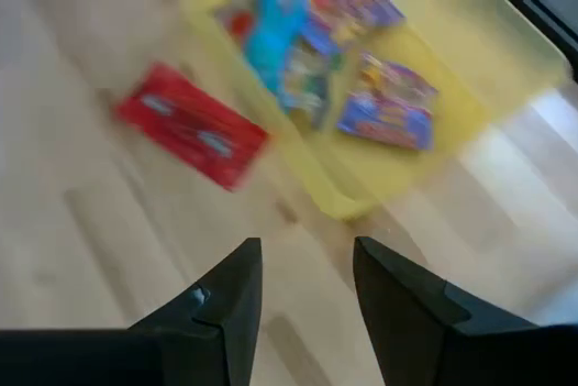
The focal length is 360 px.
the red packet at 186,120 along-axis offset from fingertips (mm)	176
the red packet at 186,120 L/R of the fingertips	left
